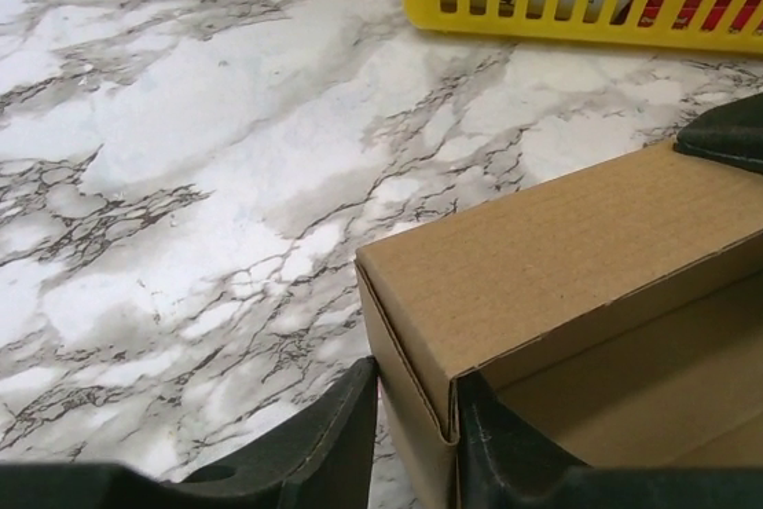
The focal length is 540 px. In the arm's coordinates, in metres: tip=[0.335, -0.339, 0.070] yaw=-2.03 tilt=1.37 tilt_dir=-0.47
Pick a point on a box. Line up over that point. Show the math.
Box: pixel (619, 296)
Going straight down, the gripper lands at: (415, 374)
Error right in the picture ≈ 0.038 m
Error up in the picture ≈ -0.004 m
Picture right, in the arm's axes = (cos(yaw), sin(yaw)) = (cos(-2.03), sin(-2.03)) = (-0.443, -0.896)
Picture up, in the arm's axes = (-sin(yaw), cos(yaw)) = (0.896, -0.443)
Move = error right · picture right + error up · picture up = 0.038 · (-0.443, -0.896) + (-0.004) · (0.896, -0.443) = (-0.020, -0.032) m
New position = tip + move = (0.335, -0.339) + (-0.020, -0.032) = (0.315, -0.371) m
Distance to move = √((-0.020)² + (-0.032)²) = 0.038 m
Lined up before moving (within 0.02 m)? 0.038 ≥ 0.02, so no
